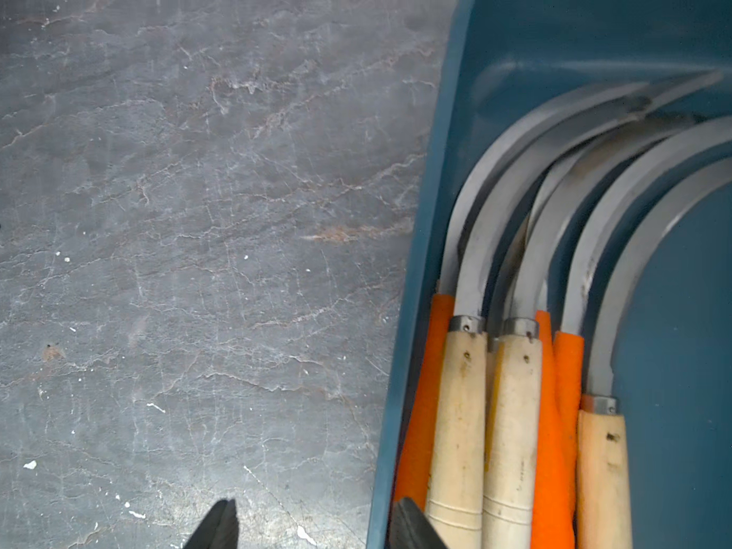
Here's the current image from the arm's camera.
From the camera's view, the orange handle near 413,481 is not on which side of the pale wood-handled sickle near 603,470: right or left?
Right.

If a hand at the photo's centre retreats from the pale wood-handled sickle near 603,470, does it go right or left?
Left.

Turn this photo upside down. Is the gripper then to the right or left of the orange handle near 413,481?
Right.

